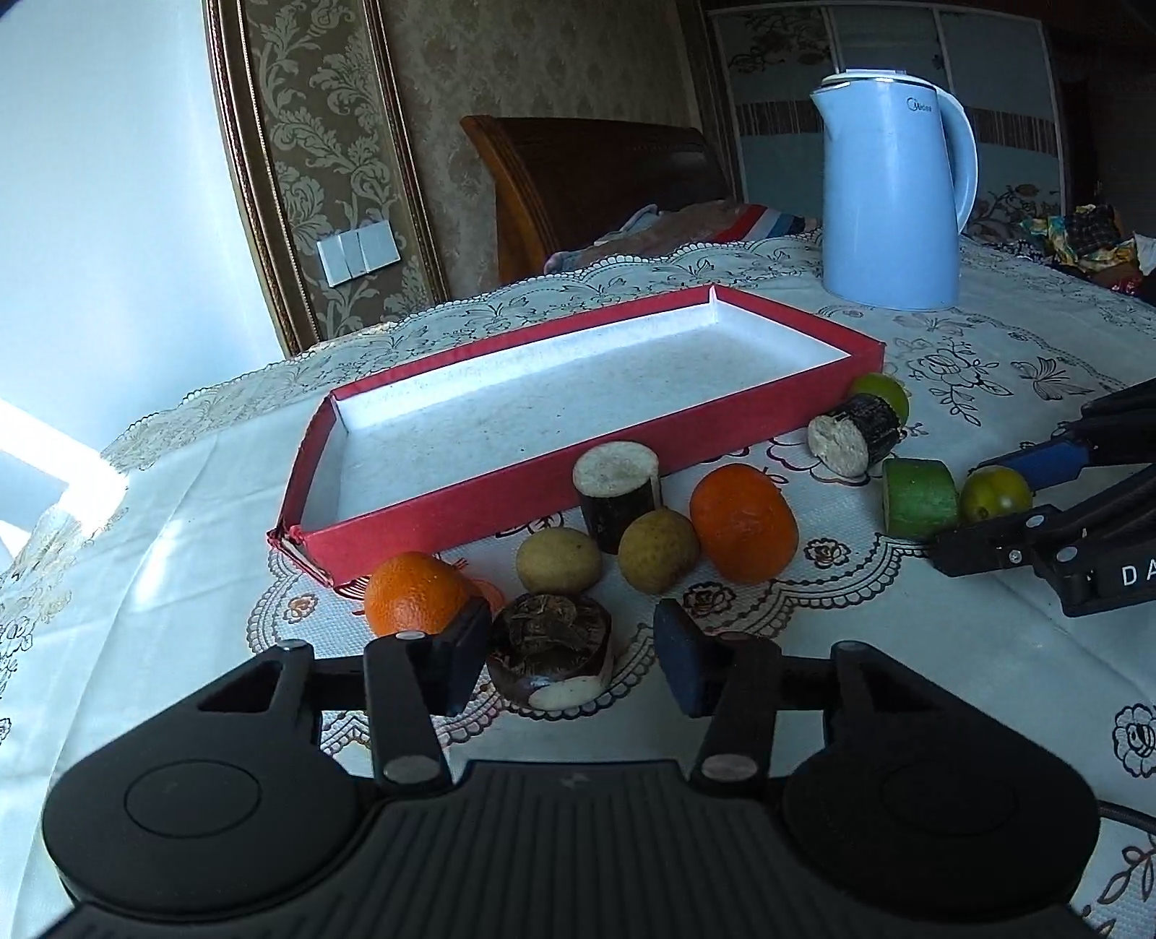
I'm about to grab the orange at column 744, row 523. How wide is it (millimeters)? Roughly is fine. Say it as you would aloud. thirty-three millimetres
How far is the orange at column 744, row 523 from the shallow red cardboard tray at column 648, row 334 (millimeters)? Roughly is fine. Say it as you would aloud. two hundred seventy-four millimetres
Between the orange at column 744, row 523 and the shallow red cardboard tray at column 648, row 334, which is at greater depth? the shallow red cardboard tray
Could you estimate how far the green fruit at column 993, row 490 is from the camera (millimeters)? Roughly is fine. Say it as you would aloud. one hundred sixty-two millimetres
